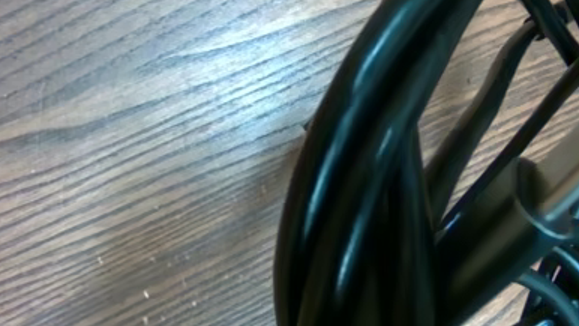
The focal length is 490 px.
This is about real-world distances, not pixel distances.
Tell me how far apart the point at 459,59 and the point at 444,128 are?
35 mm

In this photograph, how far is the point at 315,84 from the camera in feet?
0.726

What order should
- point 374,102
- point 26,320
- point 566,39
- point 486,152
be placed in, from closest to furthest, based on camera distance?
point 374,102, point 566,39, point 26,320, point 486,152

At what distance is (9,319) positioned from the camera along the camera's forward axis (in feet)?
0.668

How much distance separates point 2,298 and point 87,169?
0.195 ft

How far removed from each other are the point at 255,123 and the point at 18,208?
0.099 meters

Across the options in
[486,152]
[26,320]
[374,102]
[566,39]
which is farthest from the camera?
[486,152]

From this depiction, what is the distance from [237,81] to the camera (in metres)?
0.217

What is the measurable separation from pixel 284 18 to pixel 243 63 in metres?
0.027

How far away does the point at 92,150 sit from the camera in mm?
210

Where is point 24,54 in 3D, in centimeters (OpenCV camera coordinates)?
(-10.3, -4.2, 20.8)

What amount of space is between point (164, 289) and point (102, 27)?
0.361ft

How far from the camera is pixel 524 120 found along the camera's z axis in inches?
9.14

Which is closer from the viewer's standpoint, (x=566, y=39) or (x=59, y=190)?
(x=566, y=39)

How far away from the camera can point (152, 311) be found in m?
0.209

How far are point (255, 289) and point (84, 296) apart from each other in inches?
2.69

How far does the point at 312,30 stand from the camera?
0.222 m

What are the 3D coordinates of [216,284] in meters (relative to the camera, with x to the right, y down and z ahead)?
(-0.031, 0.052, 0.213)

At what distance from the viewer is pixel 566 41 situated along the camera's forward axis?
122mm

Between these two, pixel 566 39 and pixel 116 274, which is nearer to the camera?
pixel 566 39

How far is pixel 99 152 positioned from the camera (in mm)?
210

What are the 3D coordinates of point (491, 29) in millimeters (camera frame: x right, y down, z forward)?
(99, -66, 232)
